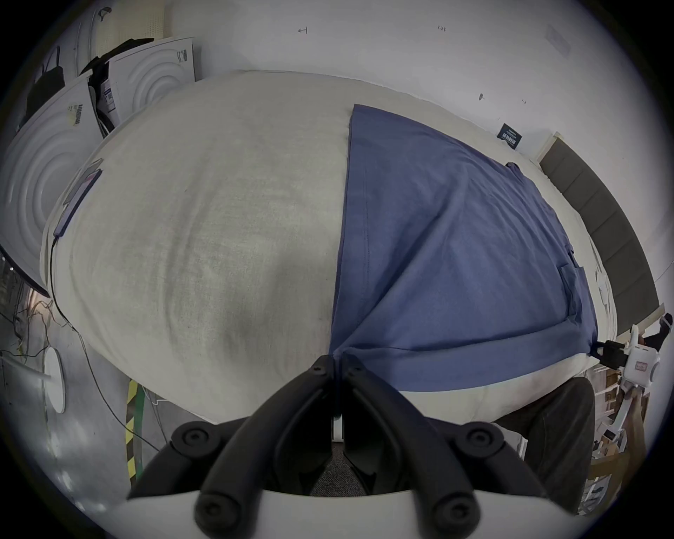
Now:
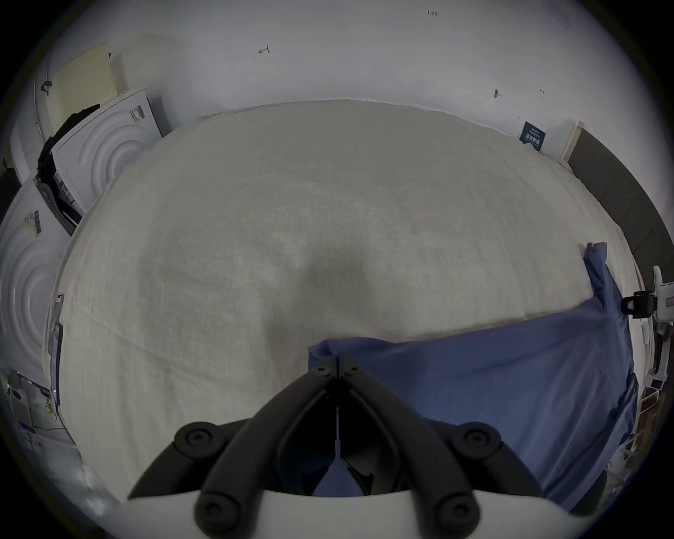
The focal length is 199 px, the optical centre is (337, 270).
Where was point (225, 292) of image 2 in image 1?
[304, 120]
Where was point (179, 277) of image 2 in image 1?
[271, 115]
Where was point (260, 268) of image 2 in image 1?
[322, 117]
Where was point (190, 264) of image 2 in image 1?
[279, 113]
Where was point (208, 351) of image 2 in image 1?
[294, 131]
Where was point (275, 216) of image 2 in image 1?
[326, 108]
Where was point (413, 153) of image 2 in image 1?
[398, 108]
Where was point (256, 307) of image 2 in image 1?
[321, 124]
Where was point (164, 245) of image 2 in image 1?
[254, 109]
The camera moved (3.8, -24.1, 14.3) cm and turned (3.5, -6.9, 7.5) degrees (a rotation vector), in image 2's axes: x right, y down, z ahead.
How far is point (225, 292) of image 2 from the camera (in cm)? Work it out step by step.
Same point in image 1: (304, 120)
Lens distortion: too large to triangulate
Depth ≈ 14.3 cm
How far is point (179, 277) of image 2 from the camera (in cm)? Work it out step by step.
Same point in image 1: (271, 115)
Lens distortion: too large to triangulate
Depth ≈ 15.1 cm
